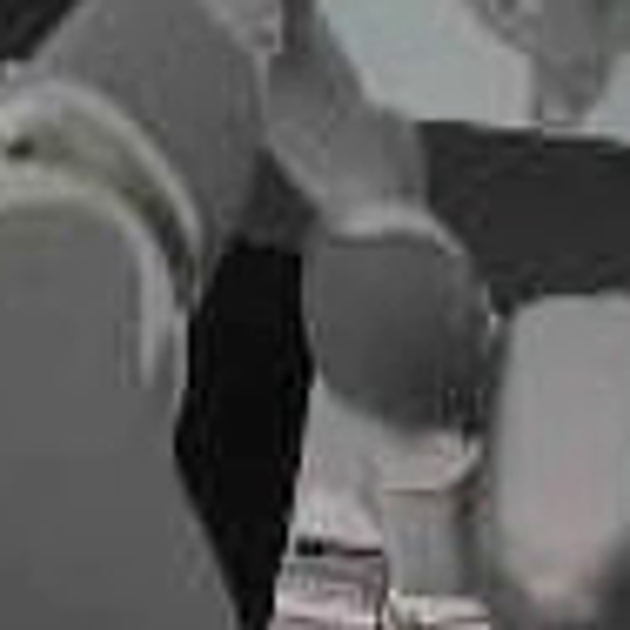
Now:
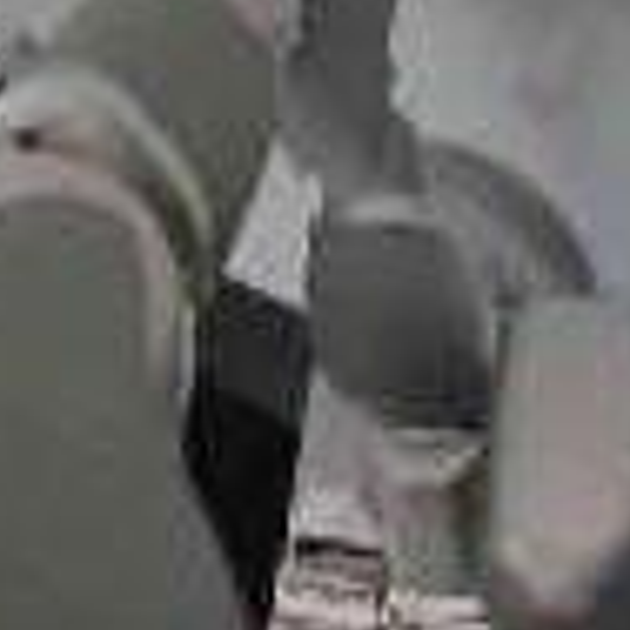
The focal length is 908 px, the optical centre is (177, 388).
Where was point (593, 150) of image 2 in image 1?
out of view
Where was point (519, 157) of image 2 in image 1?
out of view
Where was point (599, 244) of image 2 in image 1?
out of view
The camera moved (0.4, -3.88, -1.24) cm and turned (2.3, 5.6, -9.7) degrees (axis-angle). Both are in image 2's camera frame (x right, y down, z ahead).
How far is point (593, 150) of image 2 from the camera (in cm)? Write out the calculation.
Same point in image 1: out of view, so can't triangulate
Depth by eye ≈ 17.2 cm
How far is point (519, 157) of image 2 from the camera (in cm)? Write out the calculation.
Same point in image 1: out of view, so can't triangulate
Depth by eye ≈ 19.2 cm
